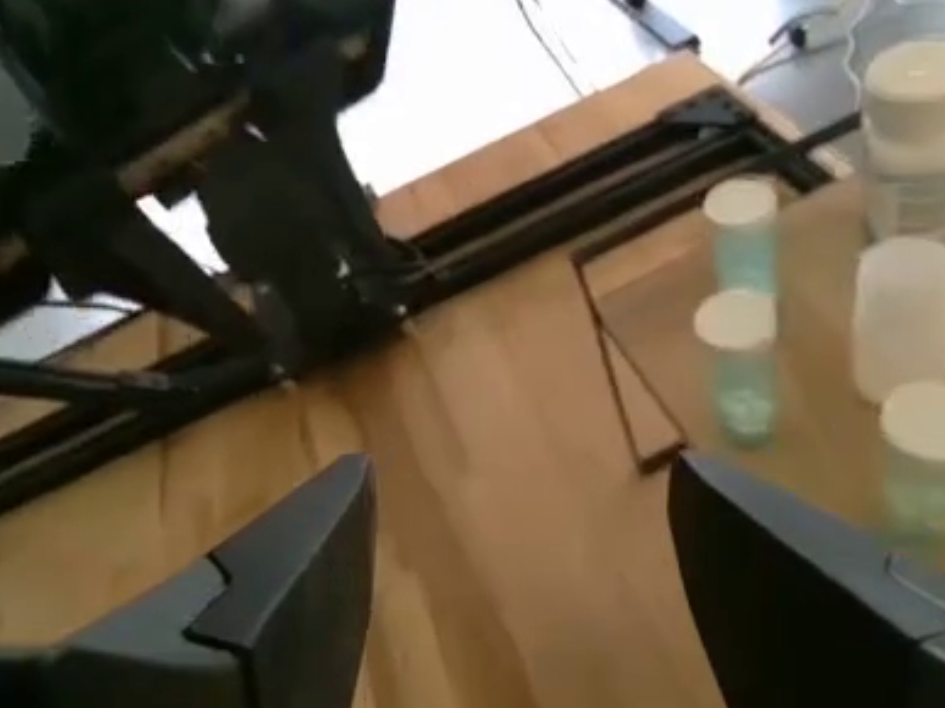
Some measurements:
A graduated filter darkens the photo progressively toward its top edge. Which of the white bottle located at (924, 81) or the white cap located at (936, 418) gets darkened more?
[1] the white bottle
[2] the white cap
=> [1]
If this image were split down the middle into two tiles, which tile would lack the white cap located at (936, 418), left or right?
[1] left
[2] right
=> [1]
